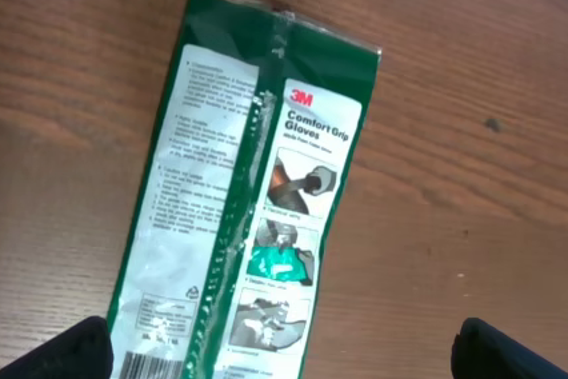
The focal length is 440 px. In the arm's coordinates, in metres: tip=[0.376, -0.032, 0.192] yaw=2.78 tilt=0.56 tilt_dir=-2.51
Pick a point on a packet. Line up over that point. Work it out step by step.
Packet: pixel (271, 79)
Spot straight below the gripper: (181, 242)
Gap right in the image ≈ 0.056 m
Gap up in the image ≈ 0.107 m
Image right, in the arm's axes = (cos(yaw), sin(yaw)) = (cos(2.78), sin(2.78)) = (-0.935, 0.354)
Image up, in the arm's axes = (-sin(yaw), cos(yaw)) = (-0.354, -0.935)
Move = gap right × image right + gap up × image up = 0.056 × (-0.935, 0.354) + 0.107 × (-0.354, -0.935) = (-0.090, -0.080) m
New position = tip + move = (0.376, -0.032) + (-0.090, -0.080) = (0.286, -0.112) m
Length of the move = √((-0.090)² + (-0.080)²) = 0.120 m
Lined up before the move (within 0.02 m)? 0.120 ≥ 0.02, so no
